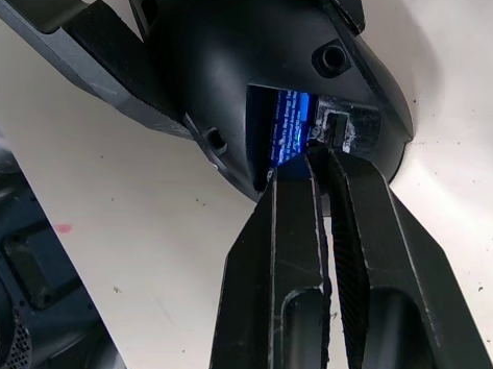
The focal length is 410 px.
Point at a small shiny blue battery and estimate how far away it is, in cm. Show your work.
Pixel: (293, 105)
Edge pixels: (272, 129), (308, 131)
Size in pixels = sqrt((308 - 272)^2 + (131 - 129)^2) = 36 px
Real size: about 1.0 cm
Distance from the camera = focal length * real size / size in pixels = 410 * 1.0 / 36 = 11.4 cm
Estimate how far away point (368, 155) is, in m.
0.116
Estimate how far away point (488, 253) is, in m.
0.127
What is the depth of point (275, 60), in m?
0.106
